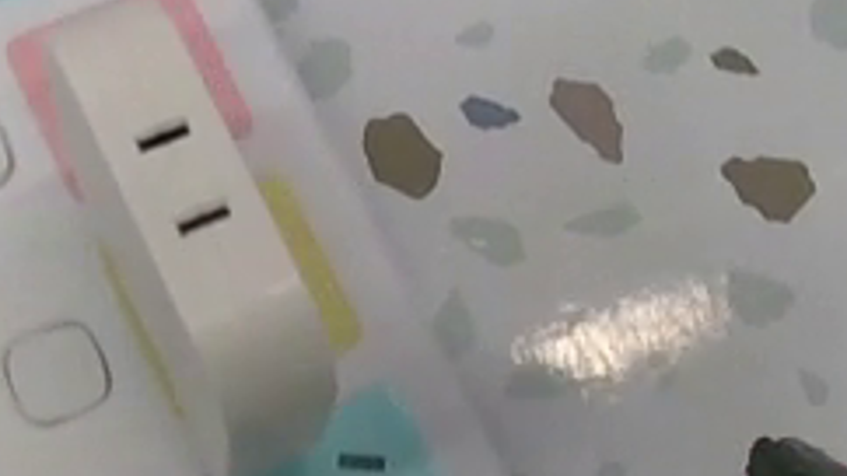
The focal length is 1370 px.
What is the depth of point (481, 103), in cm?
28.1
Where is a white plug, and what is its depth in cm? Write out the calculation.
Pixel: (225, 306)
Endpoints: (90, 11), (292, 458)
Apparent size = √((292 − 90)² + (458 − 11)²) = 491 px
Actual size ≈ 6.7 cm
Depth = focal length × actual size / apparent size = 1370 × 6.7 / 491 = 18.7 cm
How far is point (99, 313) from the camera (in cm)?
22.6
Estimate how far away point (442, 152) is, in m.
0.28
